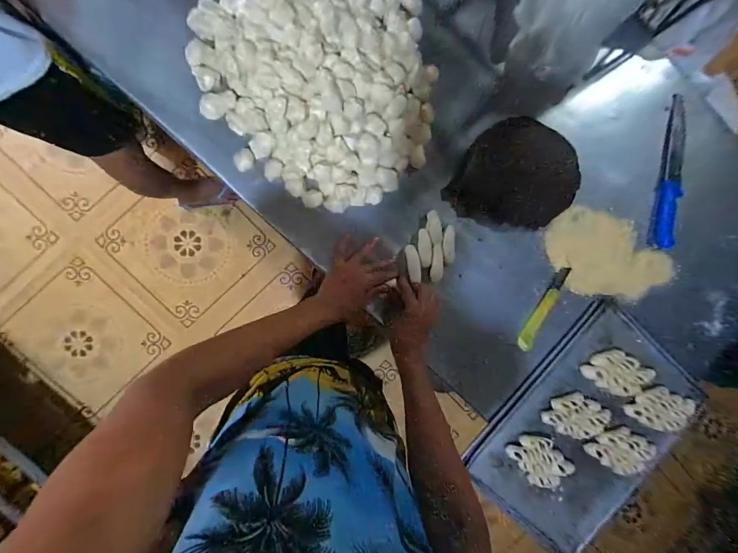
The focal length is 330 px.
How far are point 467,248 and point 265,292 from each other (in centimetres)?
97.3

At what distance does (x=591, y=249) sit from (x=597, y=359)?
211 millimetres

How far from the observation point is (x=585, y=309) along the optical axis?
2.109 feet

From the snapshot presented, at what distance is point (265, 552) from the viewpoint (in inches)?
8.35

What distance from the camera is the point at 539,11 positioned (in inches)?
23.10

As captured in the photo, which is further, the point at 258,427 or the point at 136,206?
the point at 136,206

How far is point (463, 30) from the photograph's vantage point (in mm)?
623

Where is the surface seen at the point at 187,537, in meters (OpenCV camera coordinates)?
(-0.111, 0.159, 0.201)

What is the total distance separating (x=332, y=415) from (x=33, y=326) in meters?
1.505

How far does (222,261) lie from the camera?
4.422 ft

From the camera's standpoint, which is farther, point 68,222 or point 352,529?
point 68,222

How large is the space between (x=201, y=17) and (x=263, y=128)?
21.2 centimetres

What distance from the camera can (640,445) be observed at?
0.652m

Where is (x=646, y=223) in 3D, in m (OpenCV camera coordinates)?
(0.548, -0.104, 0.652)

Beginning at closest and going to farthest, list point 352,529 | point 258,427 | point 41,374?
point 352,529
point 258,427
point 41,374

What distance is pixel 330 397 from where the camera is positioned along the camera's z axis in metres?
0.485

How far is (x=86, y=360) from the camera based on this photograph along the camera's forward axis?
131.9 cm

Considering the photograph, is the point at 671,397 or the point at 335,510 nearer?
the point at 335,510

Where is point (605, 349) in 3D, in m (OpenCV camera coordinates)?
(0.450, 0.139, 0.627)

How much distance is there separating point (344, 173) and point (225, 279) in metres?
0.966

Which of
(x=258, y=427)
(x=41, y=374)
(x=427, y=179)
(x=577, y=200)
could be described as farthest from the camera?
(x=41, y=374)

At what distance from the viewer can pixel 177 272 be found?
135.5 centimetres

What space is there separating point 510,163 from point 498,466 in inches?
22.88
